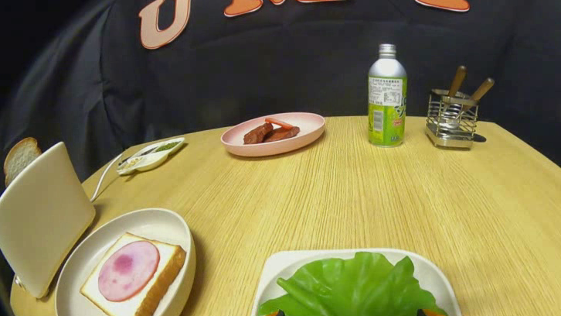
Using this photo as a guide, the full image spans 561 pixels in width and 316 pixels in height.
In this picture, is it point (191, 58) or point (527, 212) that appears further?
point (191, 58)

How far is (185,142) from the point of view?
690 millimetres

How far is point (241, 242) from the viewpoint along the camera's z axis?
236mm

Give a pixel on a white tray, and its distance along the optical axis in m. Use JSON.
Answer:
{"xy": [437, 277], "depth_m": 0.124}

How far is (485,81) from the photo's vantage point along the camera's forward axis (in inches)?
10.53

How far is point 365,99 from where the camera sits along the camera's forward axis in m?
0.66

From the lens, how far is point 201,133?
0.75 metres

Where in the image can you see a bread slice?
(20, 156)

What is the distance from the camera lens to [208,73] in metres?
0.77

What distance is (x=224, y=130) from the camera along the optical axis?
2.366 ft

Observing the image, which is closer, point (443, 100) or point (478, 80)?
point (443, 100)

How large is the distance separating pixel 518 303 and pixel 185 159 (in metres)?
0.59

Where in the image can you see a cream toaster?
(39, 215)

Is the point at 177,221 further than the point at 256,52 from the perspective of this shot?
No

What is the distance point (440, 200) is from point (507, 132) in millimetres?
428

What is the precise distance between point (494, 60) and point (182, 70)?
954 mm

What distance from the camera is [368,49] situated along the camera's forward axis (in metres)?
0.59

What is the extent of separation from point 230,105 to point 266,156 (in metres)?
0.42

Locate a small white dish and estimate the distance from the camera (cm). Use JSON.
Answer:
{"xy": [151, 153], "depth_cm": 57.5}

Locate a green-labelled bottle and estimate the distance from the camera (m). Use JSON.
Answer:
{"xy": [387, 107], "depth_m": 0.374}

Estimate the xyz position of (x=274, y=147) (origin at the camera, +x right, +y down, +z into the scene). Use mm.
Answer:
(-10, -20, 418)

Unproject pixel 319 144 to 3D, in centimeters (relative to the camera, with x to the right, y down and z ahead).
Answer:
(7.2, -3.0, 47.6)
